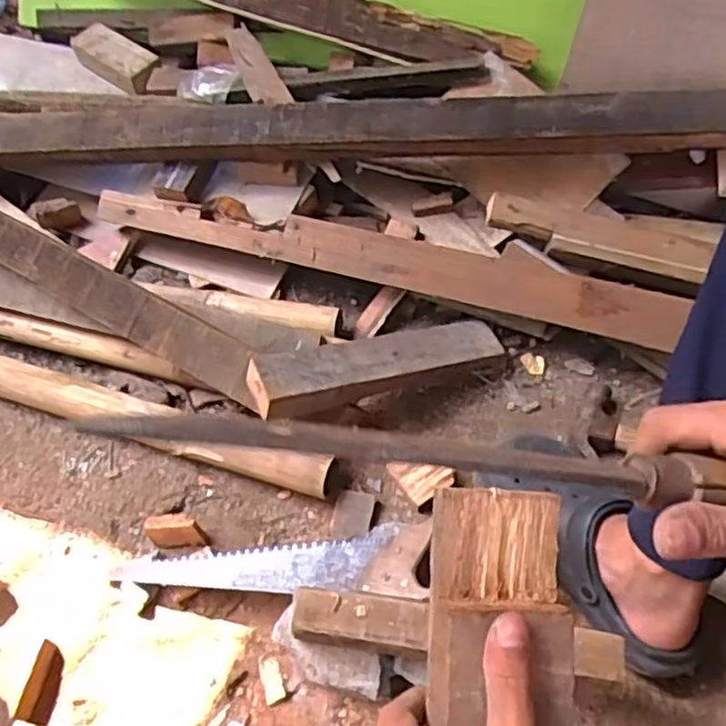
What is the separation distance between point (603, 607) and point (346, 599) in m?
0.24

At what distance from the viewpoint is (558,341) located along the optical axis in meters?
0.90

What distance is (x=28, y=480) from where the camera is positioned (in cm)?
82.5

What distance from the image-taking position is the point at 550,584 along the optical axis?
35.8 cm

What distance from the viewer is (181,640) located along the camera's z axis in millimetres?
743

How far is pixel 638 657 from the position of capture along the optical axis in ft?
2.15

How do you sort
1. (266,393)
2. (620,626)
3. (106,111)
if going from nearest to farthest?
1. (620,626)
2. (266,393)
3. (106,111)

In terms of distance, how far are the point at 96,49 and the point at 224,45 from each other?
202 mm

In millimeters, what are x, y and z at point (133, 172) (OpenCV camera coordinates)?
(-322, -267, 1007)

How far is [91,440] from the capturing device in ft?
2.78

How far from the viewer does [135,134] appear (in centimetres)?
94.1

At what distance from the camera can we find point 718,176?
0.90 metres

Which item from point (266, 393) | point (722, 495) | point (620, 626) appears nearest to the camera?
point (722, 495)

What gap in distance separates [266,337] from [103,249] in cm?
30.3

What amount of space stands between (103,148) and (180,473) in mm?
452

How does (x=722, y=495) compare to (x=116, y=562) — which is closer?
(x=722, y=495)

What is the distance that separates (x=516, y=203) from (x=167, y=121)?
46.5 cm

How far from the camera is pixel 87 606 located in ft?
2.43

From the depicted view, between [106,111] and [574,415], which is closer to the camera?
[574,415]

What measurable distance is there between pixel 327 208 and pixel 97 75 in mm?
443

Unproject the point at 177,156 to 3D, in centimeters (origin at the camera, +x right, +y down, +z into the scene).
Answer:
(-24.7, -27.6, 95.8)

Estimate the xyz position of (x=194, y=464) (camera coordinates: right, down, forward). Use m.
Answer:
(-0.194, 0.116, 0.824)

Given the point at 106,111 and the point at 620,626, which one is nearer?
the point at 620,626
